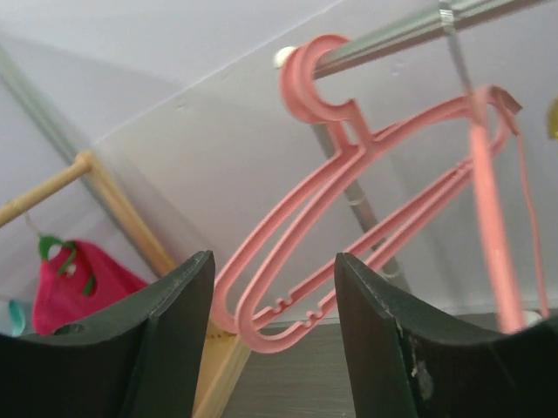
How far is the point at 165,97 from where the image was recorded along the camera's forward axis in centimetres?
72.1

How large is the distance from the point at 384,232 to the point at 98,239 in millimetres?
744

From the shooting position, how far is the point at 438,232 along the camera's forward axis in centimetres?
65.8

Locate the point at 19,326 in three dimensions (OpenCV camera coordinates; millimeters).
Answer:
(-449, 205, 644)

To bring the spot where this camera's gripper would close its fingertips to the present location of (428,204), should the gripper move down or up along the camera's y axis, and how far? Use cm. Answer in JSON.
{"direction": "up", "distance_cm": 2.5}

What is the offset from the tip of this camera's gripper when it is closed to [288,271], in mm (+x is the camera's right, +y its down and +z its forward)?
(24, 121, 702)

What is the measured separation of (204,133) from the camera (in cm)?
73.3

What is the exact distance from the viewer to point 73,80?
77.7 cm

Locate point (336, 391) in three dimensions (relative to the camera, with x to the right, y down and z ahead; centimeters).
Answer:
(10.6, 33.3, 68.0)

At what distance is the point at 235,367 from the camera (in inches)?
33.38

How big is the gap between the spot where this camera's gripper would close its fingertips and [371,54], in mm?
205

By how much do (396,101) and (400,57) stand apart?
0.06 m

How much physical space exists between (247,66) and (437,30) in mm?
434

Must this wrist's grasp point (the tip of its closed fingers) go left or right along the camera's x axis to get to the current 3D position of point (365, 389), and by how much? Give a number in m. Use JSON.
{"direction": "right", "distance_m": 0.024}

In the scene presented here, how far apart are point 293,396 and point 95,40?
77.4 centimetres

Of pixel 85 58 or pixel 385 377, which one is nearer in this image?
pixel 385 377

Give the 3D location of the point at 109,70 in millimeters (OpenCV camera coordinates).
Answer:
(-330, -269, 734)

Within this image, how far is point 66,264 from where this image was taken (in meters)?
0.71

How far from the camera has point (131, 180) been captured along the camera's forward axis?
2.885 ft

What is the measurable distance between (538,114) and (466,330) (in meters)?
0.56

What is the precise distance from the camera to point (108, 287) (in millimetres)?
781

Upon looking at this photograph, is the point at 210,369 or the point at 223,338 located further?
the point at 223,338

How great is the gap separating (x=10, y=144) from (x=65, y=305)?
41.2 centimetres

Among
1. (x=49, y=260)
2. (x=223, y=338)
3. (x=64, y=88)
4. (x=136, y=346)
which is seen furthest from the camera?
(x=223, y=338)

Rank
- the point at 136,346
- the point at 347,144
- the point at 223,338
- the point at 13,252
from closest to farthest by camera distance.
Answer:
the point at 136,346 < the point at 347,144 < the point at 13,252 < the point at 223,338

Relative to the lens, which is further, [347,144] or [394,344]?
[347,144]

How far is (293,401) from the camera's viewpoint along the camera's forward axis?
70.8 cm
